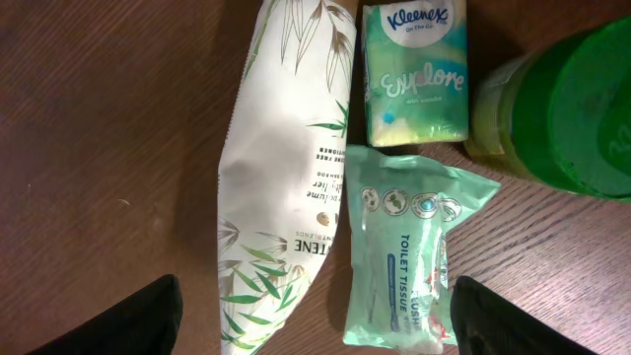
- In this frame rotated by 180 degrees, is the wrapper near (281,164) to the right or left of the packet near (415,30)?
- right
- Suppose this photo were printed on window glass so it reads correctly from indoors. Seen from outdoors, is the packet near (415,30) to the right or left of the wrapper?
- left
